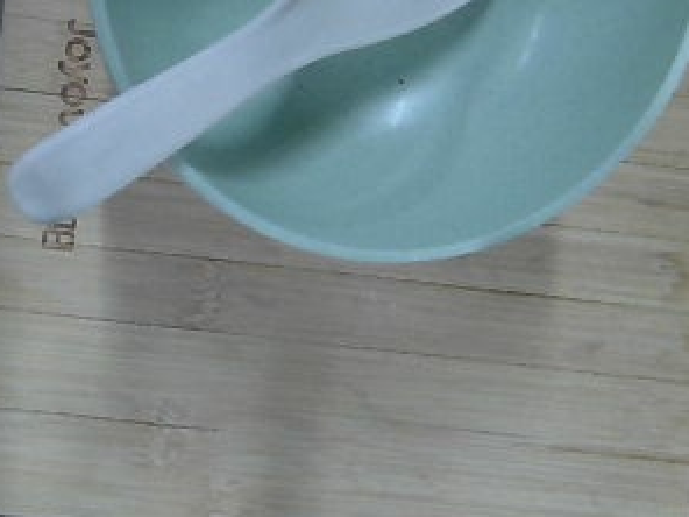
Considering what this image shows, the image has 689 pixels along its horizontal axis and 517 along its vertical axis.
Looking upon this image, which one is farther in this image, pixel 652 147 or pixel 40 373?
pixel 652 147

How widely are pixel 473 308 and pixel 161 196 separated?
10.4 centimetres

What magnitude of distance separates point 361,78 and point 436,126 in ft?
0.075

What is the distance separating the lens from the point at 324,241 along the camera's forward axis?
0.774ft

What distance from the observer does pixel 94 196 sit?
211 mm

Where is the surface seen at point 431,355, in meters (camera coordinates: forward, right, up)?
(0.344, 0.027, -0.030)

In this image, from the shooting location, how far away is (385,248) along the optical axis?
24.0 centimetres

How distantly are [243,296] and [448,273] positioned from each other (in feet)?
0.212

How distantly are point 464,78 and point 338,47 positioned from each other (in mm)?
47

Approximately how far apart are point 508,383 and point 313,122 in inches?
4.73

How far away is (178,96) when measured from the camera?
0.216 meters

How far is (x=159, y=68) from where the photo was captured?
0.243m

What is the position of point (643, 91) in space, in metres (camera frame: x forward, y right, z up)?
(0.246, 0.065, 0.037)

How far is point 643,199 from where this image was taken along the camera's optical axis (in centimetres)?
35.3

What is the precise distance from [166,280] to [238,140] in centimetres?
8.4

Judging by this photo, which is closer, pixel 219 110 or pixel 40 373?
pixel 219 110

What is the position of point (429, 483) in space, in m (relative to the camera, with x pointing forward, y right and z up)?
(0.346, 0.026, -0.071)

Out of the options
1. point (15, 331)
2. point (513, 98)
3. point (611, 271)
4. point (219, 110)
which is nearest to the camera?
point (219, 110)

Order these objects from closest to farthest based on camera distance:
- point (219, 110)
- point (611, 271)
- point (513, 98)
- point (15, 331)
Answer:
1. point (219, 110)
2. point (513, 98)
3. point (15, 331)
4. point (611, 271)

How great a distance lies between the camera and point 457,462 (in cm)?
34.8

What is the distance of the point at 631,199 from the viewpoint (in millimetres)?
352

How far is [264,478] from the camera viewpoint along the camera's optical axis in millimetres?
338
